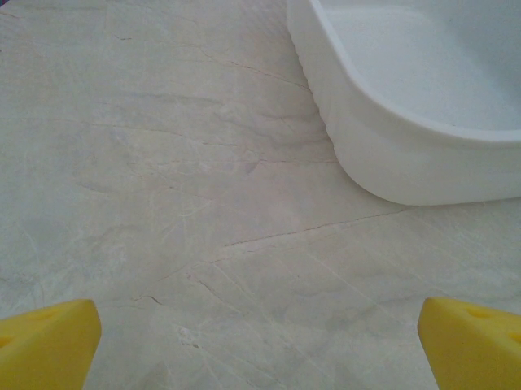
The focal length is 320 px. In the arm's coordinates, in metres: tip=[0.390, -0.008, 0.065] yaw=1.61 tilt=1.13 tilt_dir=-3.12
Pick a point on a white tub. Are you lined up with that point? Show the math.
White tub: at (415, 80)
Spot straight below the gripper: (252, 354)
Error right in the picture ≈ 0.120 m
Error up in the picture ≈ 0.184 m
Picture right, in the arm's axes = (cos(yaw), sin(yaw)) = (cos(1.61), sin(1.61)) = (-0.039, 0.999)
Picture up, in the arm's axes = (-sin(yaw), cos(yaw)) = (-0.999, -0.039)
Move = error right × picture right + error up × picture up = 0.120 × (-0.039, 0.999) + 0.184 × (-0.999, -0.039) = (-0.188, 0.113) m
Goal = tip + move = (0.390, -0.008) + (-0.188, 0.113) = (0.202, 0.105) m
Distance to move = √((-0.188)² + 0.113²) = 0.219 m
Lined up (within 0.02 m)? 0.219 ≥ 0.02, so no
